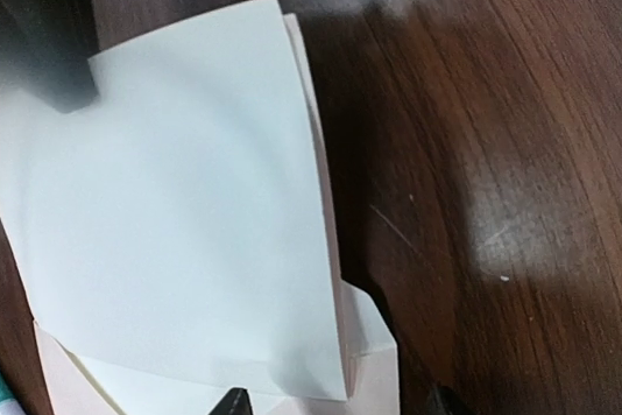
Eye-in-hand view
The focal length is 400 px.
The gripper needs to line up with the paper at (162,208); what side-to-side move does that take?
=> I'd say 2.1 in to the left.
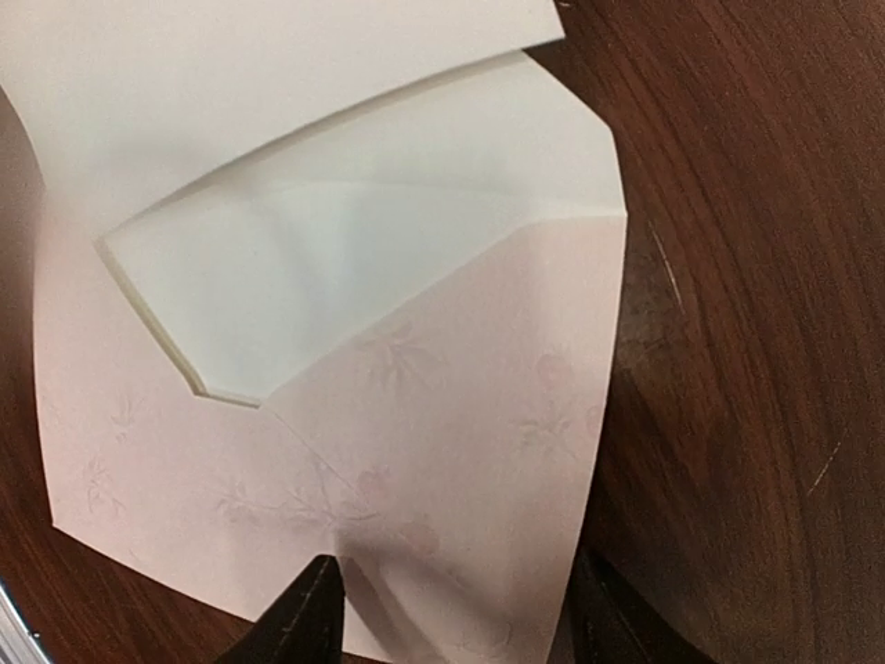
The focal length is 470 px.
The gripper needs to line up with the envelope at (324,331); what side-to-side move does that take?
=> I'd say 1.1 in to the left.
